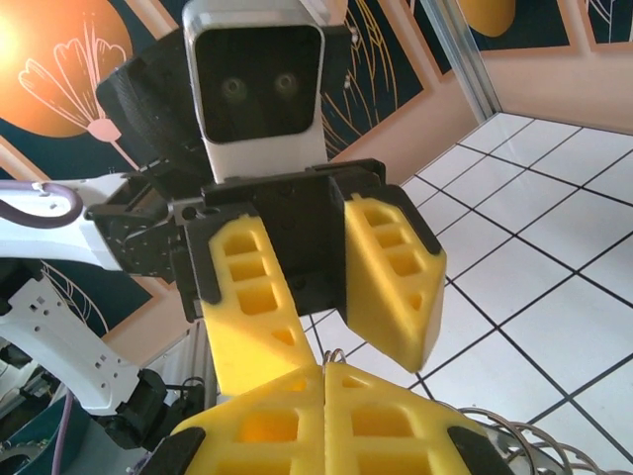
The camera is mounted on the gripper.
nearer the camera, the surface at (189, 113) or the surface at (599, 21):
surface at (189, 113)
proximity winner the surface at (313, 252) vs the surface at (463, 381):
surface at (313, 252)
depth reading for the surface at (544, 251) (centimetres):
45
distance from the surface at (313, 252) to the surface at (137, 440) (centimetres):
49
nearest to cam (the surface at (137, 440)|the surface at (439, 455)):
surface at (439, 455)
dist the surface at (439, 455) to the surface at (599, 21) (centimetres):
60
